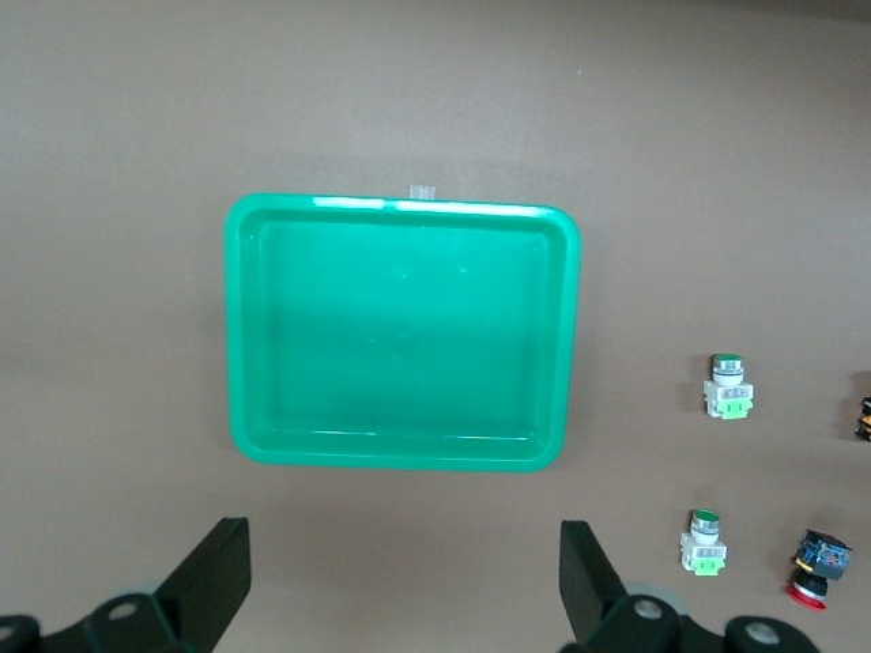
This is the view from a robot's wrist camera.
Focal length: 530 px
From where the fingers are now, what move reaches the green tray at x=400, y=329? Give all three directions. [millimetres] 30 mm to the left, 32 mm up, 375 mm forward
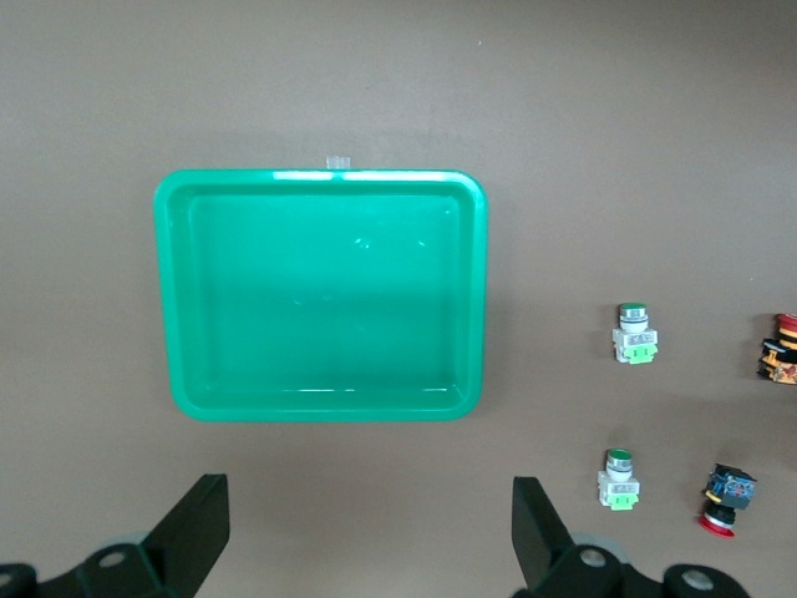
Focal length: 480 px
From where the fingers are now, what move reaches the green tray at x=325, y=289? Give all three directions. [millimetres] 74 mm to the left, 46 mm up, 366 mm forward
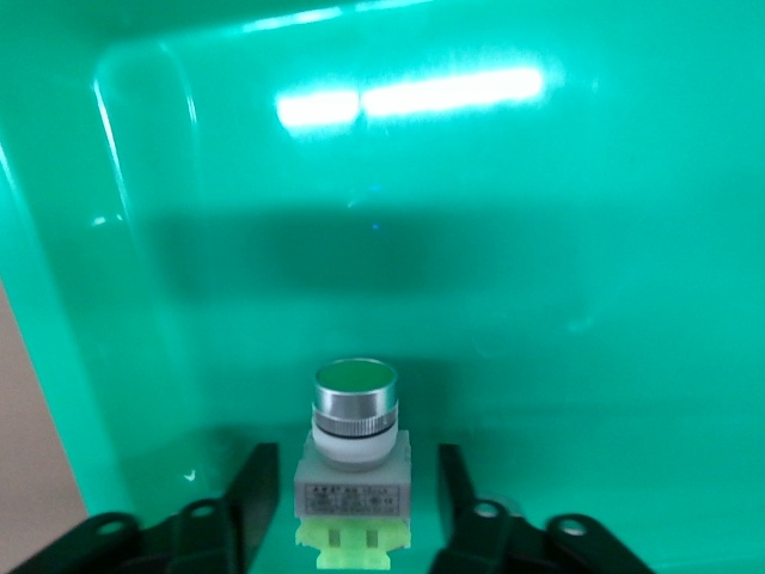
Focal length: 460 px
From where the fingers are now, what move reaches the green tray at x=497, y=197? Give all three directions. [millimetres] 46 mm to the right, 93 mm up, 8 mm back
